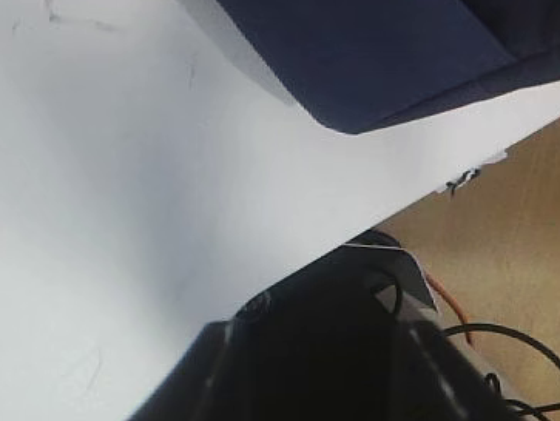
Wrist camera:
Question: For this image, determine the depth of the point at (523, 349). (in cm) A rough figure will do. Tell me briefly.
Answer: The point at (523, 349) is at a depth of 121 centimetres.

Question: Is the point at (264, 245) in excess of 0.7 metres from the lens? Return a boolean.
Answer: False

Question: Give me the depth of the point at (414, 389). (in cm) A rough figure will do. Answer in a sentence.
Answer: The z-distance from the camera to the point at (414, 389) is 10 centimetres.

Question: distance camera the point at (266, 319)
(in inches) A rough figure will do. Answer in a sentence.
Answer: Seen from the camera, the point at (266, 319) lies at a depth of 32 inches.

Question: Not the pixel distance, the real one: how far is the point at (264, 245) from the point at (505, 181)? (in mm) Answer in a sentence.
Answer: The actual distance between the point at (264, 245) and the point at (505, 181) is close to 902 millimetres.

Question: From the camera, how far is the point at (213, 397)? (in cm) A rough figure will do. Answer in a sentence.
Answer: The z-distance from the camera to the point at (213, 397) is 9 centimetres.

